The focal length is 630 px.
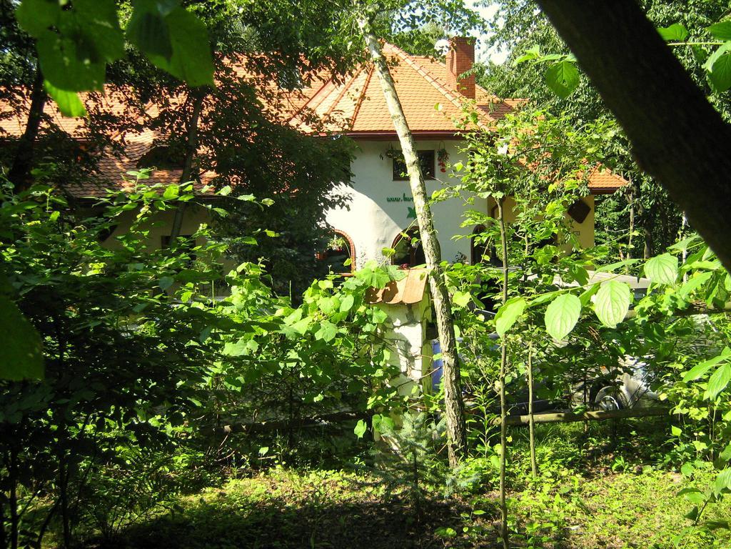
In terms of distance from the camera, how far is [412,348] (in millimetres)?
5207

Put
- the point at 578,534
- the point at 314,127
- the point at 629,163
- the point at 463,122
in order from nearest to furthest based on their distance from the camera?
1. the point at 578,534
2. the point at 463,122
3. the point at 314,127
4. the point at 629,163

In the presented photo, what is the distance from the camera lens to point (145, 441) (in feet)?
9.98

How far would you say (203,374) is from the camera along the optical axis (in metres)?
3.22

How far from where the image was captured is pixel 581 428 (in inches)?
250

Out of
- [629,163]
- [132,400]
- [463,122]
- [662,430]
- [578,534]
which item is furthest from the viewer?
[629,163]

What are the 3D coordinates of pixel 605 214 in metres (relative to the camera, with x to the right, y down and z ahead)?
(10.39, -2.58, 27.36)

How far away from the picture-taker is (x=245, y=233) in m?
12.2

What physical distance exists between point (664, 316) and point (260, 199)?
8.05 meters

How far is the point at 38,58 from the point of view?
2.68ft

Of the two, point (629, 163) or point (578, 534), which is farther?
point (629, 163)

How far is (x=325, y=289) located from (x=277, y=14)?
6693 millimetres

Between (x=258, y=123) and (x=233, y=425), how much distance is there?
23.4 ft

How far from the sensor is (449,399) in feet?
16.4

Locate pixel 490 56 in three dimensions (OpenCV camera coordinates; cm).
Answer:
(431, -753, 2191)

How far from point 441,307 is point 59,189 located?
22.2 ft

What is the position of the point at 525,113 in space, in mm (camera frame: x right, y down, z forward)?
(1152, -1157, 4547)

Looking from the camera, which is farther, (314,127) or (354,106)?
(354,106)

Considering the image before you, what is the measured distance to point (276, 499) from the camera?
4449 mm

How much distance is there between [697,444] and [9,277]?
450 centimetres

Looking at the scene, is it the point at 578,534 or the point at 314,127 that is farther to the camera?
the point at 314,127

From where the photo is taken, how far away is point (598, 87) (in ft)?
2.75

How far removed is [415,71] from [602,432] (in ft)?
56.5
